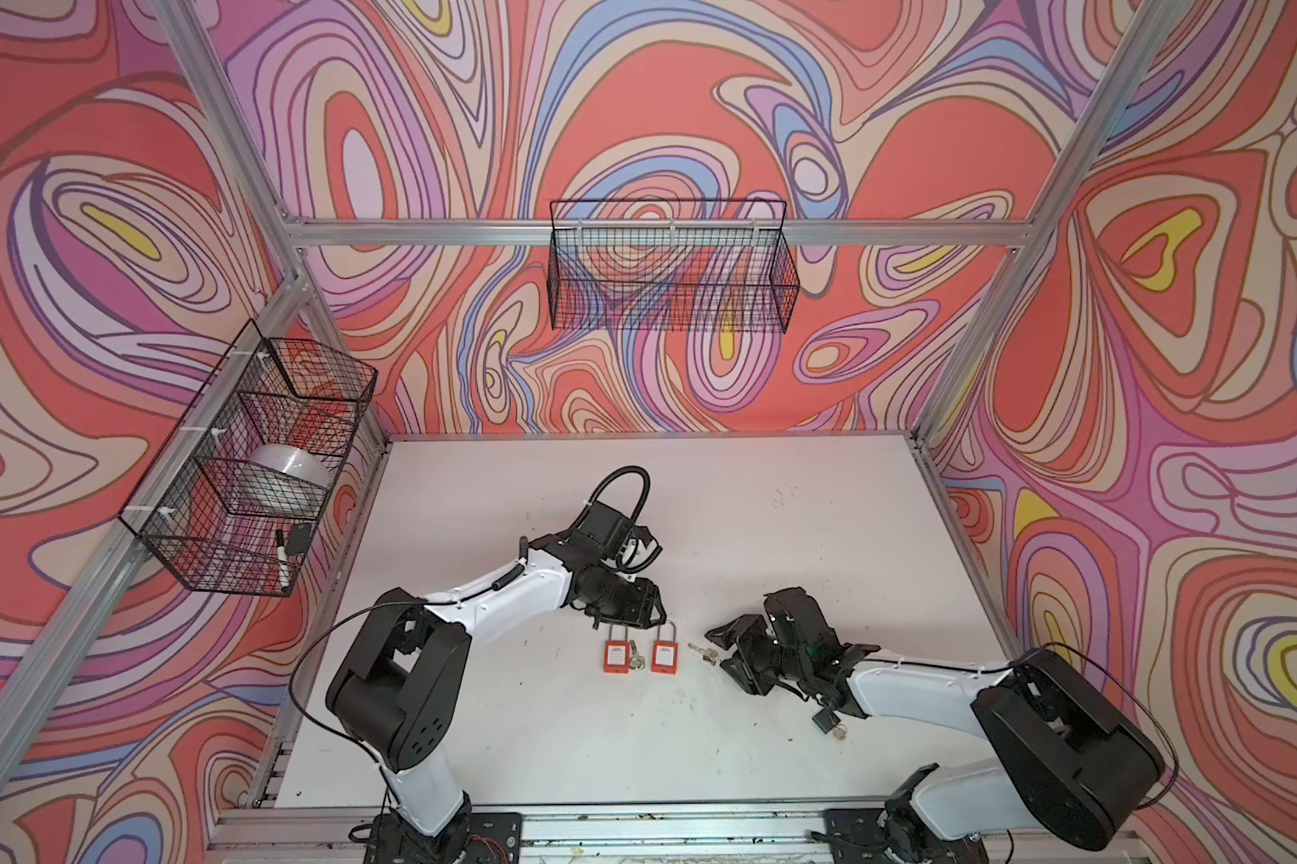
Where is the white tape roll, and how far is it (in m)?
(292, 482), 0.718 m
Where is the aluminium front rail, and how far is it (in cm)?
(291, 846), 75.3 cm
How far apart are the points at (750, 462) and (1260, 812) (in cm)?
84.0
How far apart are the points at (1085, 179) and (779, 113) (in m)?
0.475
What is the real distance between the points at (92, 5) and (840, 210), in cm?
97.8
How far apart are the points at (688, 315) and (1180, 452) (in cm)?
73.4
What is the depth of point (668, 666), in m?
0.891
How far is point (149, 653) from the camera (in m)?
0.667
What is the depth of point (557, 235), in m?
0.907
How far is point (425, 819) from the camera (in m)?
0.604
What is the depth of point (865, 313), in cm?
106.8
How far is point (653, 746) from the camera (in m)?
0.835
